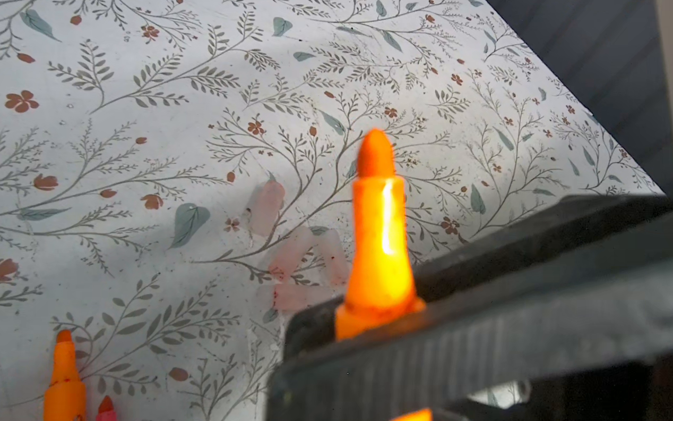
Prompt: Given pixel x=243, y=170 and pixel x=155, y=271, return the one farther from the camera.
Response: pixel x=243, y=170

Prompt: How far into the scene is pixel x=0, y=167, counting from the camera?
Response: The depth is 8.9in.

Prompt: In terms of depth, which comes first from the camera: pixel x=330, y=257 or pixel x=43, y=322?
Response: Pixel x=43, y=322, by the look of it.

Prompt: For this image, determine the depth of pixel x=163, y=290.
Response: It's about 8.4in away.

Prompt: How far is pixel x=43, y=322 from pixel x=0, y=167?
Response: Approximately 3.6in.

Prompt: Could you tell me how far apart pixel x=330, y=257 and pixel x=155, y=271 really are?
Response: I'd say 4.2in.

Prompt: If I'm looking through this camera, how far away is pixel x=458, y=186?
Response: Depth: 13.2in.

